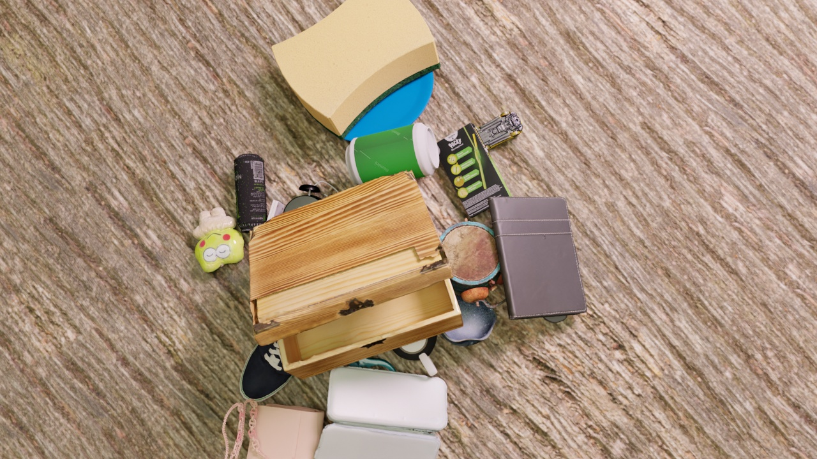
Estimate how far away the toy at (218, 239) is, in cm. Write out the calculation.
Endpoints: (215, 207), (215, 271)
Real size ≈ 11.4 cm
Size in the image = 271 - 207 = 64 px
Focal length ≈ 590 px
Depth = focal length * real size / size in the image = 590 * 11.4 / 64 = 105.1 cm
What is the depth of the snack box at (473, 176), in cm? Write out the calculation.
Endpoints: (449, 135), (487, 208)
Real size ≈ 14.8 cm
Size in the image = sqrt((487 - 449)^2 + (208 - 135)^2) = 82 px
Depth = focal length * real size / size in the image = 590 * 14.8 / 82 = 106.5 cm
